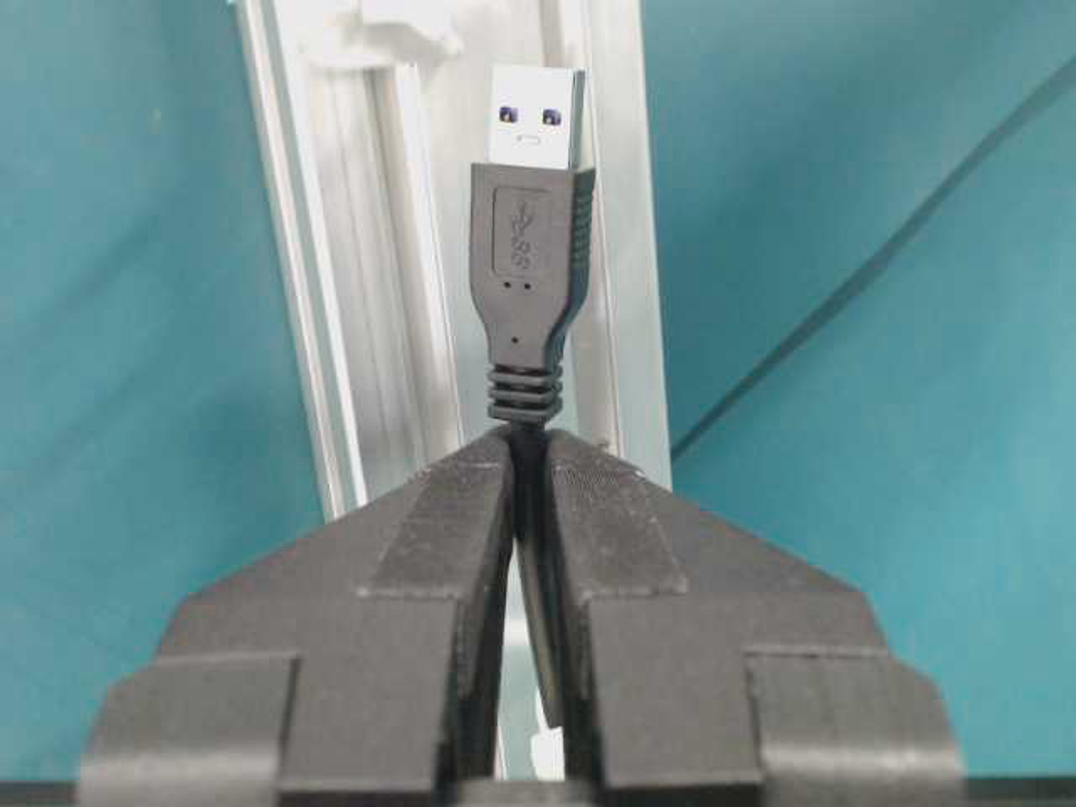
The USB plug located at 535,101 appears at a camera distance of 14.2 cm.
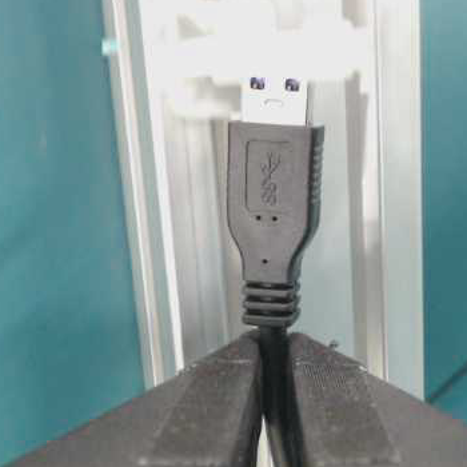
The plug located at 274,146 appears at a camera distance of 14.7 cm.
